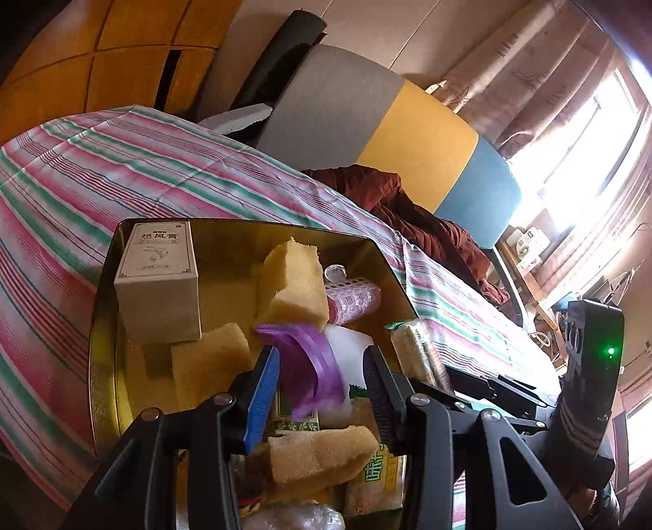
### How far is the falling purple packet at [310, 367] from the surface at [172, 224]?
roughly 15.6cm

### Which one is closer up, the surface at [321, 287] or the falling purple packet at [310, 367]?
the falling purple packet at [310, 367]

### Who is nearer to the camera, the surface at [320, 392] or the surface at [227, 239]?
the surface at [320, 392]

### How far does the surface at [172, 224] lie from the point of view of this shot?
roughly 17.8cm

### How far is the surface at [514, 273] from where the picture was taken?
roughly 97.8cm

### the depth at the surface at [357, 160]?
roughly 85.2cm

### Compute the depth of the surface at [341, 259] in camera coordinates.
roughly 30.0cm

